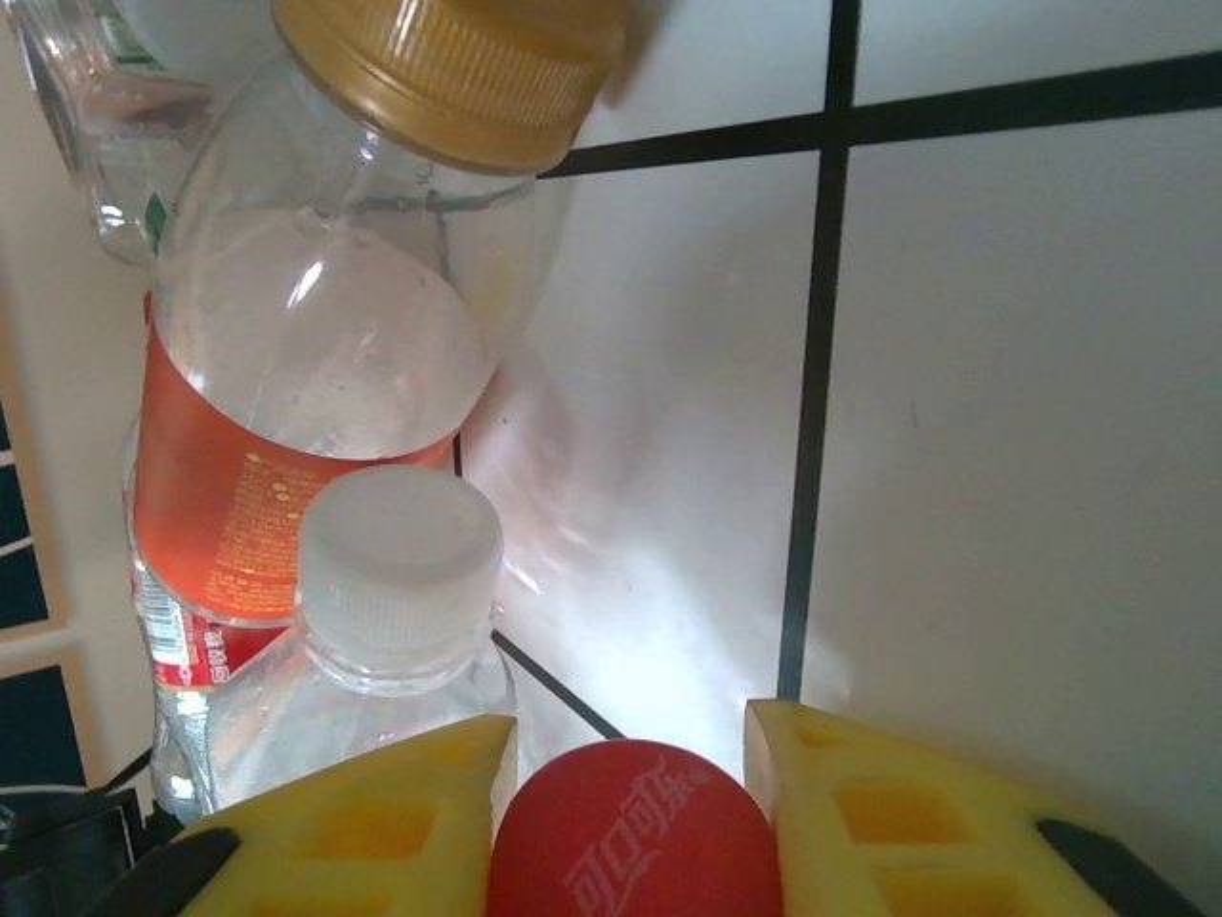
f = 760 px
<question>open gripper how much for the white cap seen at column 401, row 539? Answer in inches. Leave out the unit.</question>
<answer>1.2</answer>
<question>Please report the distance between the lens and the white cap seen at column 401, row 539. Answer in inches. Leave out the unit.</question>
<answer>4.5</answer>
